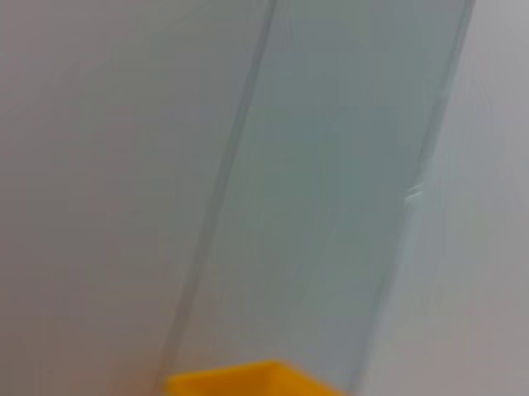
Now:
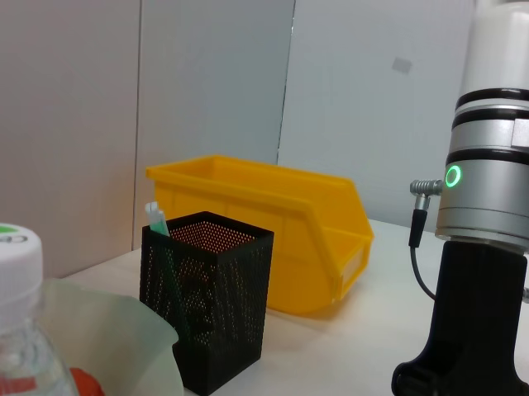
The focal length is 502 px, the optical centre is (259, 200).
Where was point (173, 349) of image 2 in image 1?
out of view
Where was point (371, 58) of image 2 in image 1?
[480, 269]
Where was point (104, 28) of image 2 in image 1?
[149, 190]
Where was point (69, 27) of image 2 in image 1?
[102, 184]
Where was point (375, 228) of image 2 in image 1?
out of view
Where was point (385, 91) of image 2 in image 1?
[495, 313]
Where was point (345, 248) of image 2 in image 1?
out of view
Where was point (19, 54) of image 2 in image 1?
[18, 208]
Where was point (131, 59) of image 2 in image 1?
[177, 230]
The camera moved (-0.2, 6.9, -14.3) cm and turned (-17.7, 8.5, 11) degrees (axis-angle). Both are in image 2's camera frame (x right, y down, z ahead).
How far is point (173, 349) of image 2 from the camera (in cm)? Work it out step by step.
In image 1: out of view, so can't triangulate
Estimated depth: about 37.0 cm
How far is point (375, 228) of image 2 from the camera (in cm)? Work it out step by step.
In image 1: out of view, so can't triangulate
Estimated depth: about 83.0 cm
